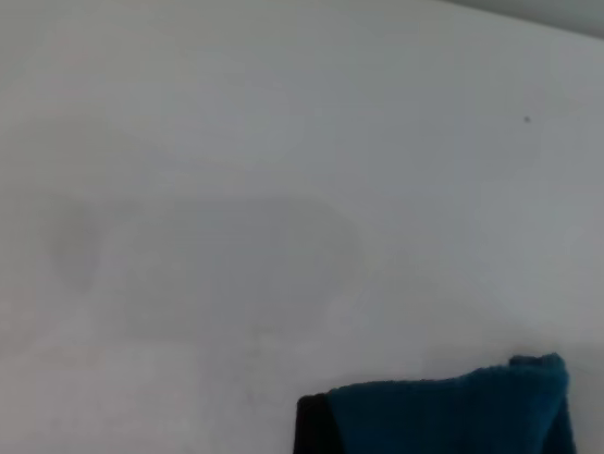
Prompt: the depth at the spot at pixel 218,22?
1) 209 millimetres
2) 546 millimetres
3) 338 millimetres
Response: 3

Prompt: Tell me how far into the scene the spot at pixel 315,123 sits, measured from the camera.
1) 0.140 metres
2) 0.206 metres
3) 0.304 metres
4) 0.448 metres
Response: 3

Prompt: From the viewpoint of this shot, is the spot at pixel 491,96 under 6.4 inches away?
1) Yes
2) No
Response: 2

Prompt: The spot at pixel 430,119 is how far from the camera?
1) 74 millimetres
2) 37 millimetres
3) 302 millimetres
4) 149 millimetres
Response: 3

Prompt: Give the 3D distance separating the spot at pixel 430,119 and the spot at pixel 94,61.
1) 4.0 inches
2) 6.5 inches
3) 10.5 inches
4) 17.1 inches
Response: 2

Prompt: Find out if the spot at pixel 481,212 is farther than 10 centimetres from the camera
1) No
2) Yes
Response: 2

